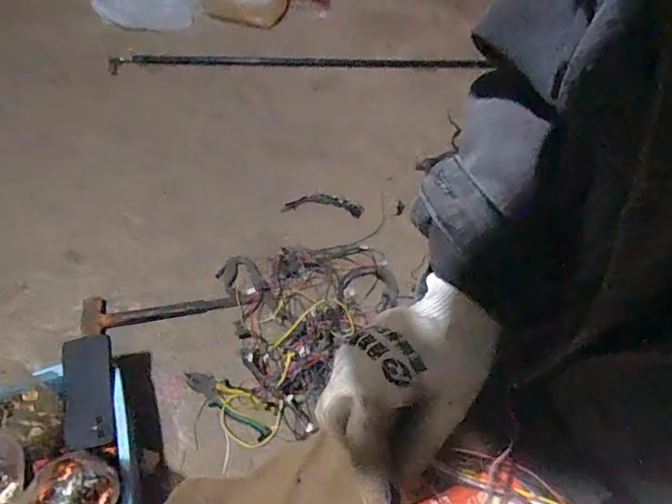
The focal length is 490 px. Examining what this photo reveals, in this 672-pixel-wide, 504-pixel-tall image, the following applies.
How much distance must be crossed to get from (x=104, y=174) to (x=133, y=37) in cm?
45.1

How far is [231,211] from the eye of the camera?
110.7 cm

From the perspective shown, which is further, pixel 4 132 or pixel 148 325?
pixel 4 132

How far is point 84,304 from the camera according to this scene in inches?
35.51

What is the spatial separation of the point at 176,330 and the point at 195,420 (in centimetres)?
17.6

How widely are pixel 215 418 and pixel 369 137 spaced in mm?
842

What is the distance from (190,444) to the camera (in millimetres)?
810

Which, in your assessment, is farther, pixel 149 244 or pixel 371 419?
pixel 149 244

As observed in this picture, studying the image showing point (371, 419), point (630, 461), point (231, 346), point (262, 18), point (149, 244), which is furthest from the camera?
point (262, 18)

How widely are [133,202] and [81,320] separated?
31.9 centimetres

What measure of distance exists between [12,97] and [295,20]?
0.872 m

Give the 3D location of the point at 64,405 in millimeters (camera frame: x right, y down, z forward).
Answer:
(-392, 222, 702)

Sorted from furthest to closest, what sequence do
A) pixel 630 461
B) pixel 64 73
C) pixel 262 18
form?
1. pixel 262 18
2. pixel 64 73
3. pixel 630 461

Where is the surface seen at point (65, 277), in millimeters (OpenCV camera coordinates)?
(-531, 49, 952)

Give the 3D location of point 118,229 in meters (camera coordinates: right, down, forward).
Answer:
(-0.470, -0.048, 1.045)

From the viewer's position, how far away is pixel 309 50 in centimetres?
163.3

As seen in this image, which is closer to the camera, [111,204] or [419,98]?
[111,204]

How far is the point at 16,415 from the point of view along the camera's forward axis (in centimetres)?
66.0

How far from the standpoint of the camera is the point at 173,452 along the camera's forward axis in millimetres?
800

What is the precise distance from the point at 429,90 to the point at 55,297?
110.0 centimetres

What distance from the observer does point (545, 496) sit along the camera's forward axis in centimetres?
32.5

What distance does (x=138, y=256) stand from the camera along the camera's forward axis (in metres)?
1.034

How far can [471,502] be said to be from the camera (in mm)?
324
